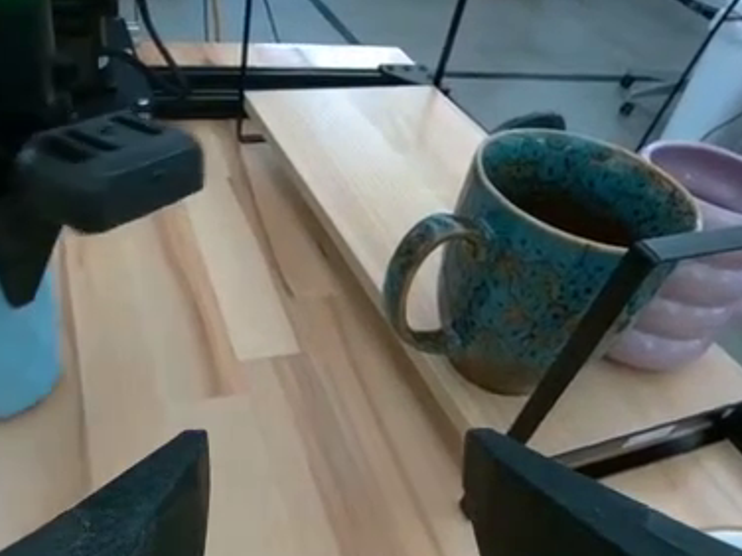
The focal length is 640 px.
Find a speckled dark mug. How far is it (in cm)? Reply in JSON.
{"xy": [527, 271], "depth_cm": 27.2}
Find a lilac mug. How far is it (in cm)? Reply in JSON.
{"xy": [719, 288], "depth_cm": 32.1}
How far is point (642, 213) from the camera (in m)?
0.31
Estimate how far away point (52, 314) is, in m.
0.34
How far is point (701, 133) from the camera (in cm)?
235.9
